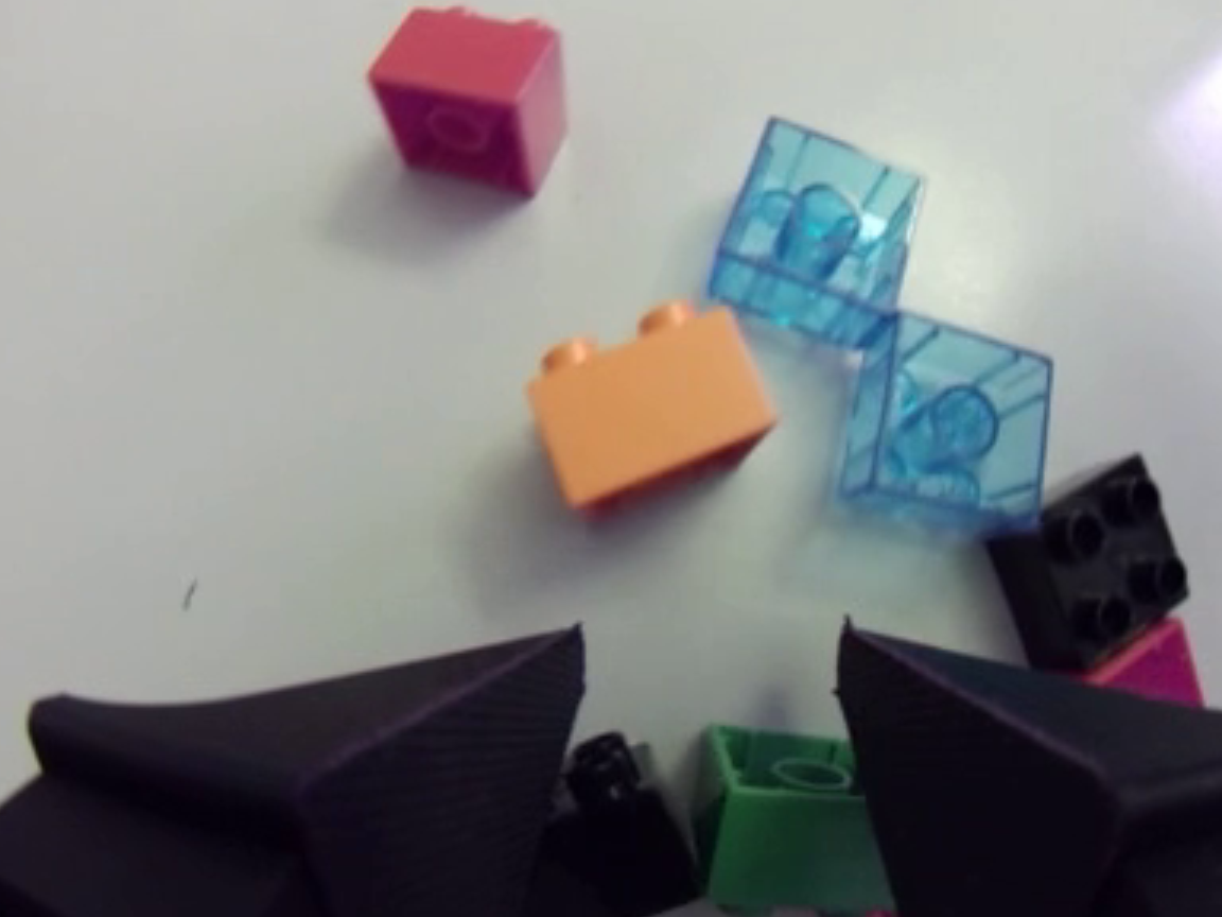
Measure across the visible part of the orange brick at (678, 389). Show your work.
Real span: about 3.2 cm
Endpoints: (543, 443), (753, 361)
Span in pixels = sqrt((753 - 543)^2 + (443 - 361)^2) = 225 px
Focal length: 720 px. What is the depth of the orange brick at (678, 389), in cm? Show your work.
Depth = focal length * real span / span in pixels = 720 * 3.2 / 225 = 10.2 cm
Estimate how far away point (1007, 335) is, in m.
0.143
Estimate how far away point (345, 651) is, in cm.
11.8
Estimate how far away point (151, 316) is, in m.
0.125
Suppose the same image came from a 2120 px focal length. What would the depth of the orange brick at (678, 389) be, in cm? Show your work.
Depth = focal length * real span / span in pixels = 2120 * 3.2 / 225 = 30.2 cm
